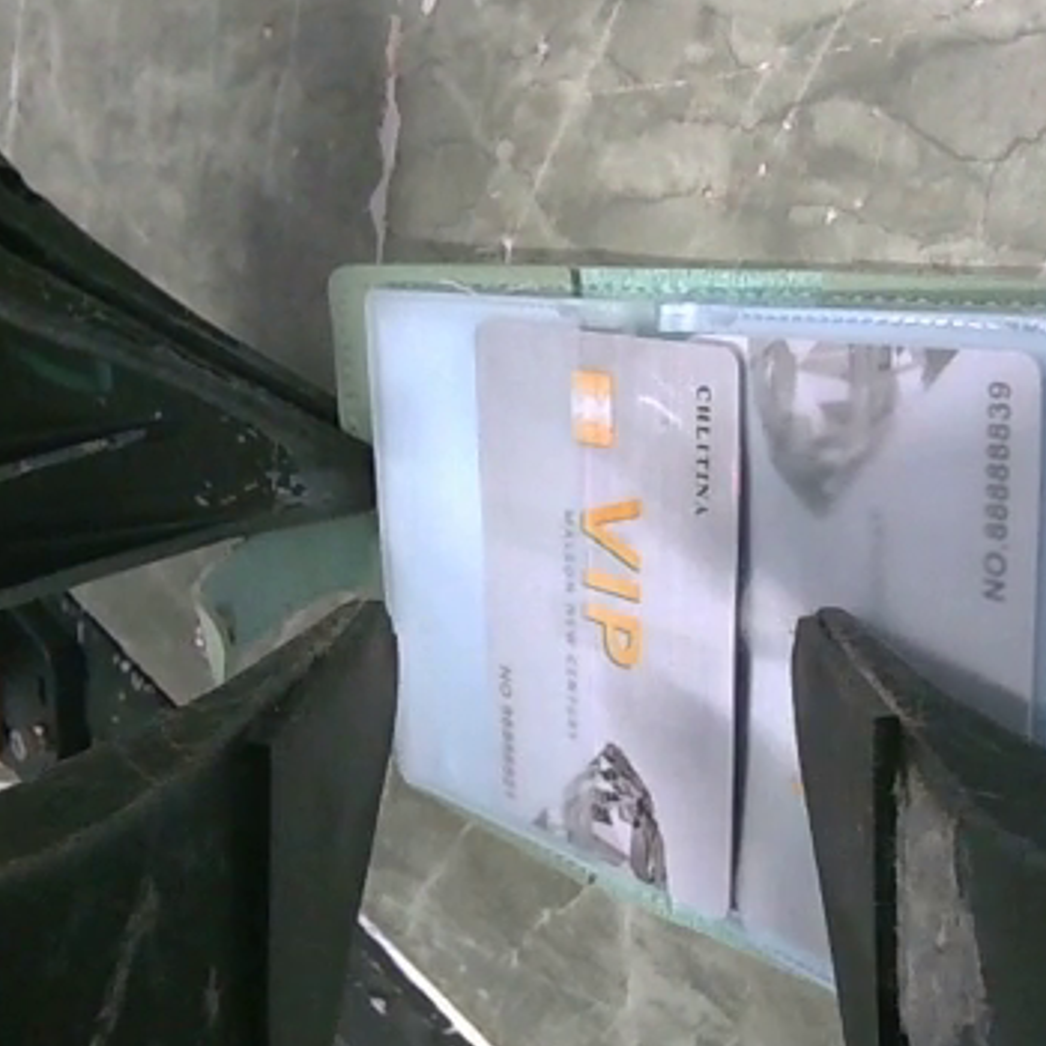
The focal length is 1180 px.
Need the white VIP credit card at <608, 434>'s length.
I'd put the white VIP credit card at <608, 434> at 3.4 inches.
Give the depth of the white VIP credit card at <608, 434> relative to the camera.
Close to 6.8 inches.
